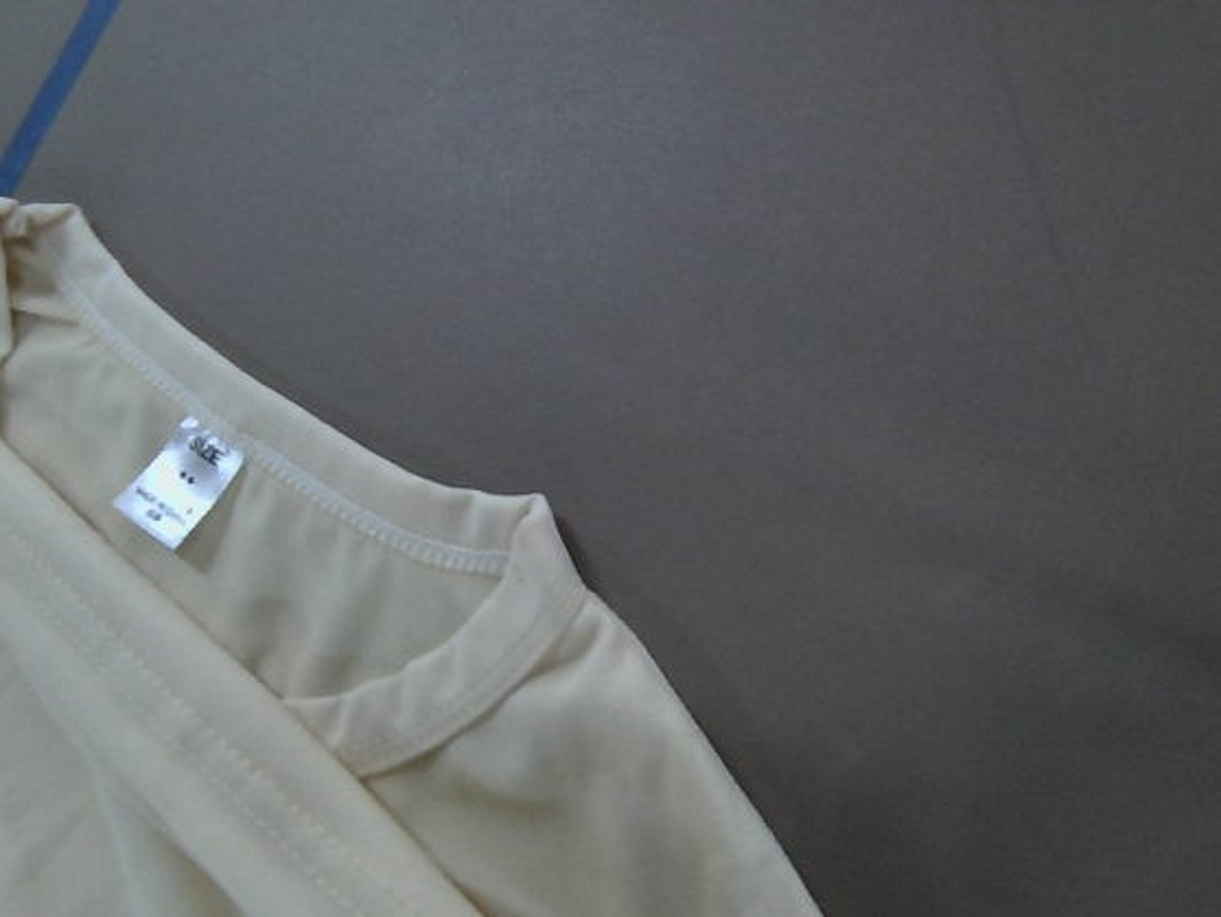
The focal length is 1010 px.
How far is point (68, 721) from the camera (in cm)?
22.0
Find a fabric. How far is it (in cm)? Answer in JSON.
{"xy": [318, 775], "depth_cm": 19.7}
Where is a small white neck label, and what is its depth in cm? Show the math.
Pixel: (171, 493)
Edge pixels: (142, 527), (217, 439)
Span in the image = √((217 - 142)² + (527 - 439)²) = 116 px
True span ≈ 2.7 cm
Depth = focal length · true span / span in the image = 1010 · 2.7 / 116 = 23.5 cm
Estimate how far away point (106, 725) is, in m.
0.214
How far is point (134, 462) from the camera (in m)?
0.236
